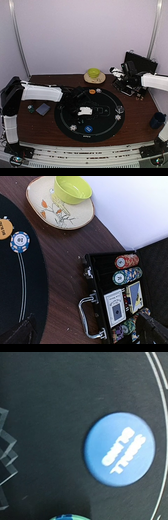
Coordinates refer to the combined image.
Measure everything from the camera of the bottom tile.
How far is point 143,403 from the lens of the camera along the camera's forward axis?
11.0 cm

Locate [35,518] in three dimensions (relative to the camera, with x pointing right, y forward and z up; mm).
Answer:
(-35, 106, -60)

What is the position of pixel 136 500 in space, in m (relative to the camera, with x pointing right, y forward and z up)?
(0.040, 0.113, -0.047)

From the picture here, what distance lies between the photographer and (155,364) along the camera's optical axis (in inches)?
4.34

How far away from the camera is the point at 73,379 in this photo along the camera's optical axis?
105mm

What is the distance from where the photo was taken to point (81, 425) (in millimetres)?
107

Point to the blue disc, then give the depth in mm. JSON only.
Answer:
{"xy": [119, 449], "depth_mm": 106}

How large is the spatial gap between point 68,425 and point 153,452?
6.3 cm

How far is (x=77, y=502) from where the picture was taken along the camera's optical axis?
0.109 m

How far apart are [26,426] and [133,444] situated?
0.071 metres

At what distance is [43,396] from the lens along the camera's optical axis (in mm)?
104

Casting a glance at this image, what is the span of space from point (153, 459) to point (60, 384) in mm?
83

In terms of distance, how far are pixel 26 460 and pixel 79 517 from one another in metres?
0.051

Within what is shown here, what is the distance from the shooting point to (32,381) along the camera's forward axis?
10.3 centimetres

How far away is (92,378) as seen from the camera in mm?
106
